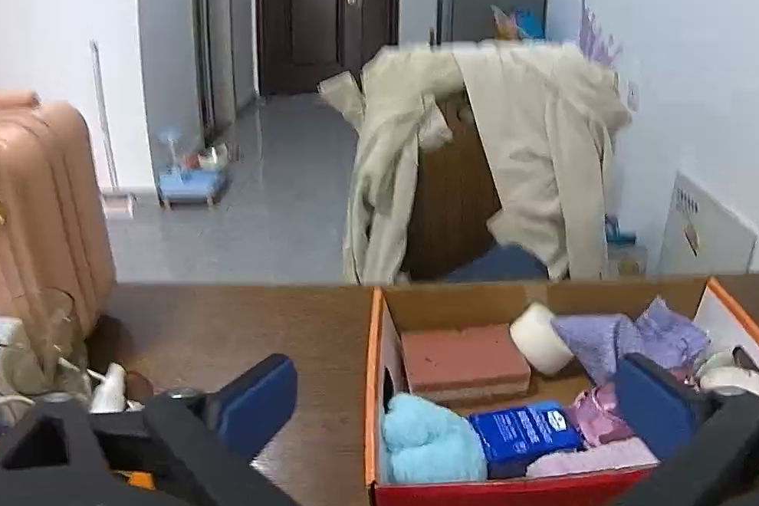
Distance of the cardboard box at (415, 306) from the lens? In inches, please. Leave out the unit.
20.0

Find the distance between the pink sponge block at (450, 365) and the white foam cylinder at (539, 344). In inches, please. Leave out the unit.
3.1

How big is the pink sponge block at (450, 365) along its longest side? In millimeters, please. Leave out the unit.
99

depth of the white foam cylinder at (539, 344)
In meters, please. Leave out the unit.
0.475

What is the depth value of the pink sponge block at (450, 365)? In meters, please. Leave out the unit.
0.456

